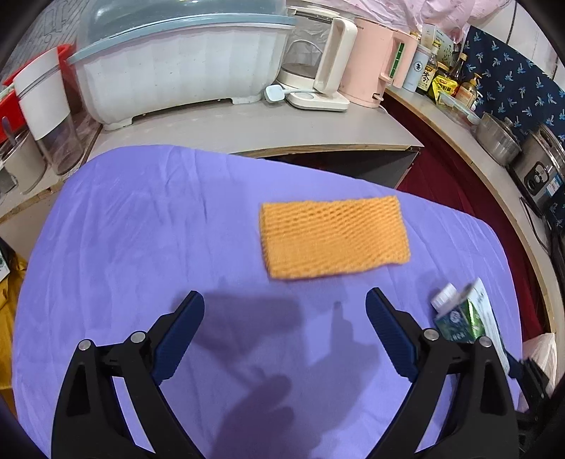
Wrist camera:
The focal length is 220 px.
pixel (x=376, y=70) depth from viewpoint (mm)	384
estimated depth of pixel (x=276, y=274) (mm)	144
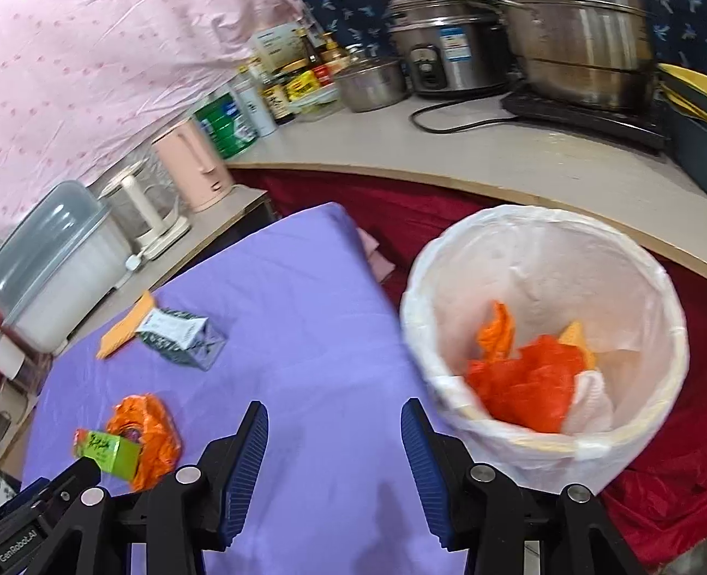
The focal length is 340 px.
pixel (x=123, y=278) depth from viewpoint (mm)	693
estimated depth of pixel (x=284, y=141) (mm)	797
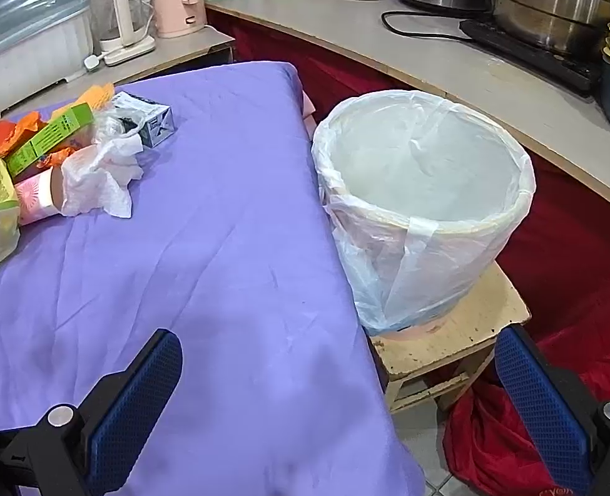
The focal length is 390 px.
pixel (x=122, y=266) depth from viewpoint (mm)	353
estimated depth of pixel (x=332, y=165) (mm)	414
